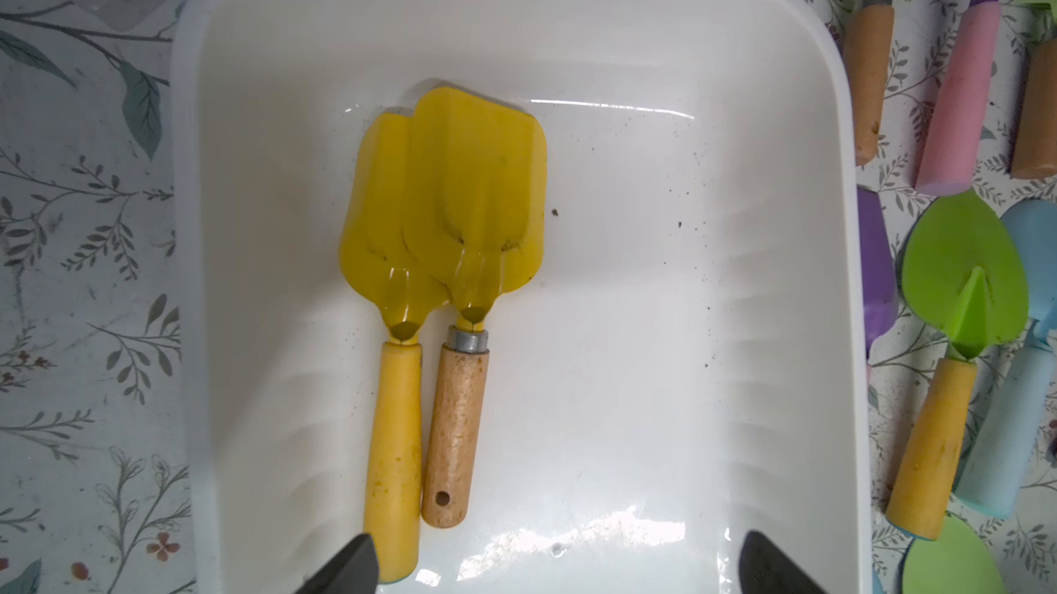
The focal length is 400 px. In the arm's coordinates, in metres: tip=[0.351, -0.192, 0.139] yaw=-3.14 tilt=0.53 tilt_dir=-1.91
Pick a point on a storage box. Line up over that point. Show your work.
Storage box: pixel (603, 403)
Spot straight below the gripper: (513, 436)
Error right in the picture ≈ 0.048 m
Error up in the picture ≈ 0.014 m
Picture right, in the arm's axes = (cos(yaw), sin(yaw)) = (cos(-3.14), sin(-3.14)) = (-1.000, -0.002)
Picture up, in the arm's axes = (-sin(yaw), cos(yaw)) = (0.002, -1.000)
Move = error right × picture right + error up × picture up = 0.048 × (-1.000, -0.002) + 0.014 × (0.002, -1.000) = (-0.048, -0.014) m
Goal = tip + move = (0.351, -0.192) + (-0.048, -0.014) = (0.303, -0.206) m
Length of the move = √((-0.048)² + (-0.014)²) = 0.050 m
Lined up already (within 0.02 m)? 0.050 ≥ 0.02, so no
